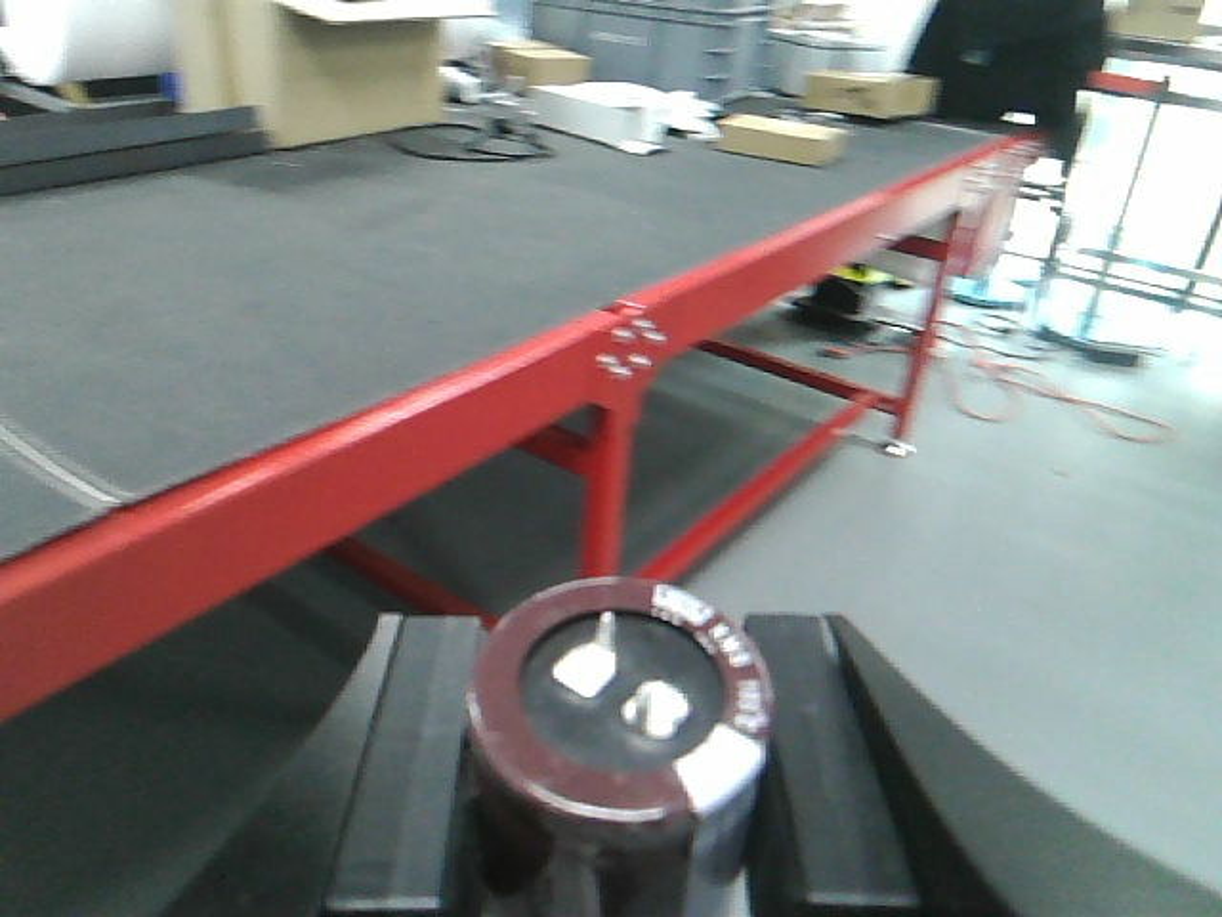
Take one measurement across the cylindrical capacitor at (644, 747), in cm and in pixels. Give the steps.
True span ≈ 2.8 cm
Endpoints: (472, 747), (764, 747)
Span in pixels = 764 − 472 = 292 px
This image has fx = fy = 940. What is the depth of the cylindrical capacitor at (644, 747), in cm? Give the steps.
Depth = focal length × true span ÷ span in pixels = 940 × 2.8 ÷ 292 = 9.0 cm
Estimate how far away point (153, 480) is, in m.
0.685
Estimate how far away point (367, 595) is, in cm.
203.6
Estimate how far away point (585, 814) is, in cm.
8.5
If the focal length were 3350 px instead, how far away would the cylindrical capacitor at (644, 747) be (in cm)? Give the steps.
Depth = focal length × true span ÷ span in pixels = 3350 × 2.8 ÷ 292 = 32.1 cm
